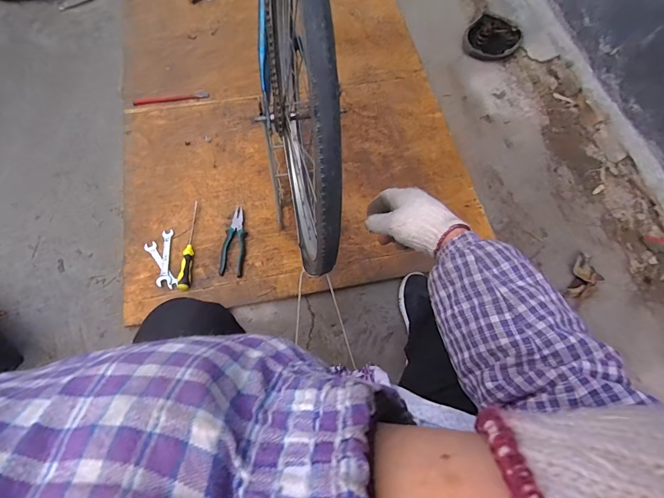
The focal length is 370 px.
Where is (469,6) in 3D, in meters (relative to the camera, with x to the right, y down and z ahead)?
(0.514, -0.924, 1.425)

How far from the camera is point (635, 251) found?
1104mm

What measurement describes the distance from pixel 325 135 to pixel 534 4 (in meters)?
1.339

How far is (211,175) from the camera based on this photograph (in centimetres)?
102.3

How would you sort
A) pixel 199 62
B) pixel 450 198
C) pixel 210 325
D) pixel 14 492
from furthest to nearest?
1. pixel 199 62
2. pixel 450 198
3. pixel 210 325
4. pixel 14 492

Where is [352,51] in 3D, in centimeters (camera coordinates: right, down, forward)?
(6.3, -67.4, 124.5)

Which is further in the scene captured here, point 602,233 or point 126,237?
point 602,233

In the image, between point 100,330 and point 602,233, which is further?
point 602,233

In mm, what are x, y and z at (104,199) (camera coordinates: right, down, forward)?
(-642, -139, 975)

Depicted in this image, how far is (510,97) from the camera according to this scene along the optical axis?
4.128 ft

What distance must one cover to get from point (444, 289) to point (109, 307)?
833 millimetres

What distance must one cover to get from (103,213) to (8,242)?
0.252 m

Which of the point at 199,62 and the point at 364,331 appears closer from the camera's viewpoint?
the point at 364,331

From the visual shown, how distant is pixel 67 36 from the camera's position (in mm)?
1162

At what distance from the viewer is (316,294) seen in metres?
0.938

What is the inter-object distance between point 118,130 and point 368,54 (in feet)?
2.761

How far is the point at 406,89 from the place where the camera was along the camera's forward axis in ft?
3.899

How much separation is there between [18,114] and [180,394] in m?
1.421

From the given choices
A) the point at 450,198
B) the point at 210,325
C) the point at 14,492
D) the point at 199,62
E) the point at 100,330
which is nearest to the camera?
the point at 14,492

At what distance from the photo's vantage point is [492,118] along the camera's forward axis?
1225mm

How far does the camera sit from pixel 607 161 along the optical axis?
46.95 inches

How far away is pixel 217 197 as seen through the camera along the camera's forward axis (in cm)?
100.2

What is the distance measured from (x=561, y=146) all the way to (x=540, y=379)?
3.649 feet
